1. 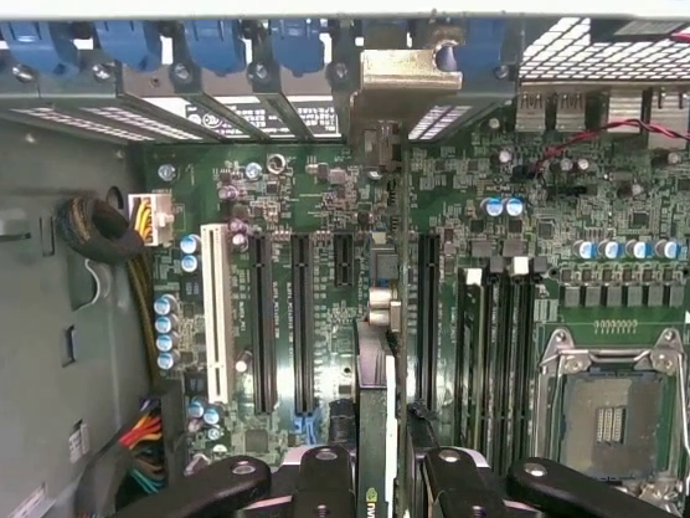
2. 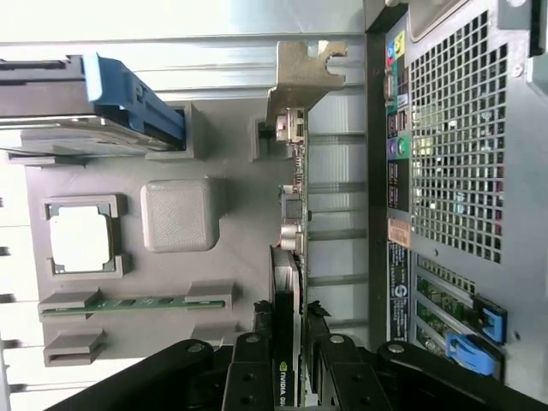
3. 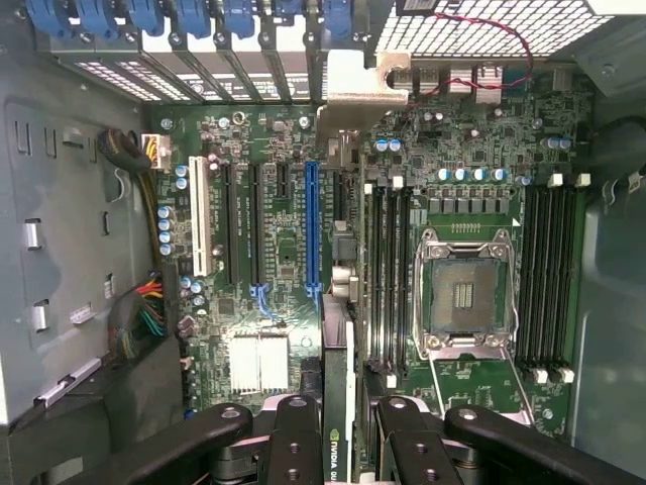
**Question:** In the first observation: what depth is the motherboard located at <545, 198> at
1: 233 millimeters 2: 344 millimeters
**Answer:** 1

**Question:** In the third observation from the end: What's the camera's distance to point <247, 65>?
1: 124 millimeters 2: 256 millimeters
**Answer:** 1

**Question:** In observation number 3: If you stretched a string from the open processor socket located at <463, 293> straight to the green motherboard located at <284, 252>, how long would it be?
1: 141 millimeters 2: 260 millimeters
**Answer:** 1

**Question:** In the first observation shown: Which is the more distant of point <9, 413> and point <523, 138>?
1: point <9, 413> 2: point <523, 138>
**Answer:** 2

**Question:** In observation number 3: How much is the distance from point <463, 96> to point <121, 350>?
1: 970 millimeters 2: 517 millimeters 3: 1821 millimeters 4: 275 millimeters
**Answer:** 4

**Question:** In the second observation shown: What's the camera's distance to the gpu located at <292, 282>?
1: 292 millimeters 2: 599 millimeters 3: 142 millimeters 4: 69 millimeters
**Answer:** 3

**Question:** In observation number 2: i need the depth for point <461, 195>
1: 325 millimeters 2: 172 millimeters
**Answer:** 2

